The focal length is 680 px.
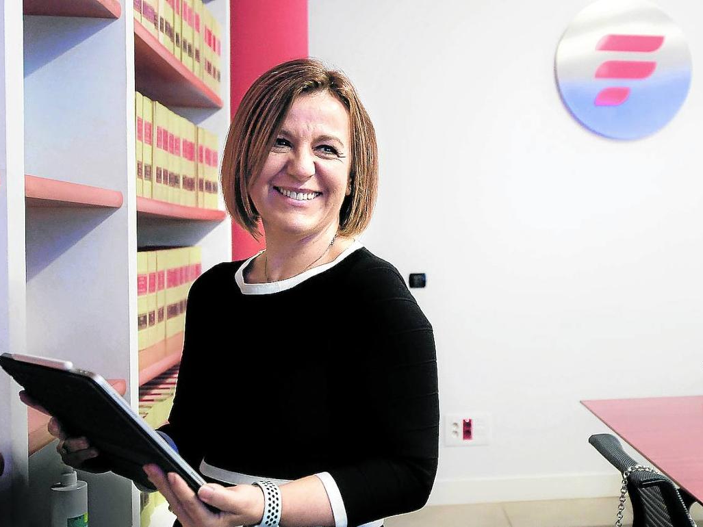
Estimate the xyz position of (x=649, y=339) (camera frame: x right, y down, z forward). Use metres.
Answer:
(1.53, 0.39, 3.45)

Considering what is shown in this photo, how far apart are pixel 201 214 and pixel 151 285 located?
0.39 m

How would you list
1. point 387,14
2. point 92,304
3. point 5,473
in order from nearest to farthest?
point 5,473 → point 92,304 → point 387,14

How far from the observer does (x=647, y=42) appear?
11.0 feet

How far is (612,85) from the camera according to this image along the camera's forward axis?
11.0 feet

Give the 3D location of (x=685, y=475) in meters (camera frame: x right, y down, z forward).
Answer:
(0.82, 0.52, 1.66)

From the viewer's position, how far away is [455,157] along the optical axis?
337cm

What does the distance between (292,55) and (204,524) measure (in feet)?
6.98

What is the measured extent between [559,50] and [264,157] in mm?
2679

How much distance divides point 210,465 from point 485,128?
2618 millimetres

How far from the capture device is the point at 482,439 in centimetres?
340

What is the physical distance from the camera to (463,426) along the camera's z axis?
340 centimetres

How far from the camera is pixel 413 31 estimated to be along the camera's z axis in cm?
333

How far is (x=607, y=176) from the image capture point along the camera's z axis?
3.41 meters

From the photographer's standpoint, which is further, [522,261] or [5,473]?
[522,261]

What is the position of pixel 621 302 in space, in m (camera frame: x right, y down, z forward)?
(1.38, 0.20, 3.44)

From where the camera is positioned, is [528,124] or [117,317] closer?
[117,317]

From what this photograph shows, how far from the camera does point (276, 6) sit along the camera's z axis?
2.63m

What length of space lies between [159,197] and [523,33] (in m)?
2.21

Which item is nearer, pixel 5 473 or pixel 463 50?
pixel 5 473

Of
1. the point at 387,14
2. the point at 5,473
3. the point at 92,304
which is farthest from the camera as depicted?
the point at 387,14

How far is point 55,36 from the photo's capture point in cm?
146

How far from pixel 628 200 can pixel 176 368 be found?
7.86ft
